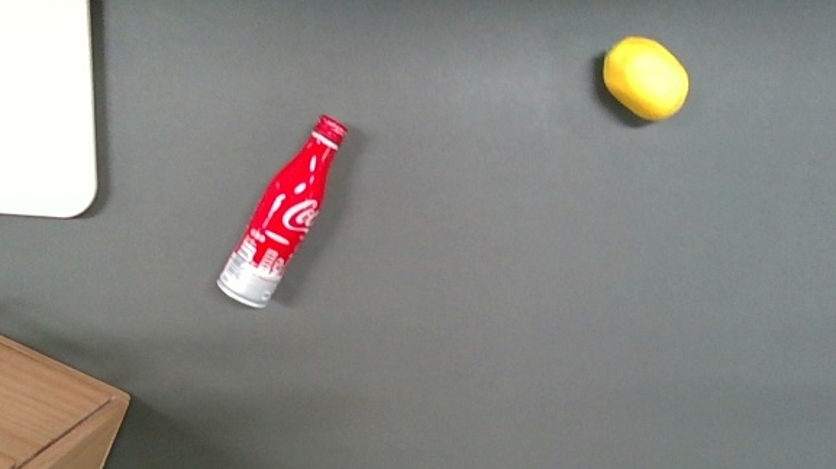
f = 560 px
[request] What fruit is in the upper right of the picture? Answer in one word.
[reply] Lemon
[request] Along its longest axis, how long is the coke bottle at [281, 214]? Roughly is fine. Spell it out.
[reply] Nineteen centimetres
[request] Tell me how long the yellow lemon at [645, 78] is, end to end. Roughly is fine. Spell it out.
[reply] Eight centimetres
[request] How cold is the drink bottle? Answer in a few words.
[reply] Can't tell from the photo.
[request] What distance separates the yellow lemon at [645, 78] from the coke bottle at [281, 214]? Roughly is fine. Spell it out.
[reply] Thirty-four centimetres
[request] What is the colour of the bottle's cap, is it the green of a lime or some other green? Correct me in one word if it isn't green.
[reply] Red
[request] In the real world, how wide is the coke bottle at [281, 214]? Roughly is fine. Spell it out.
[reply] Five centimetres
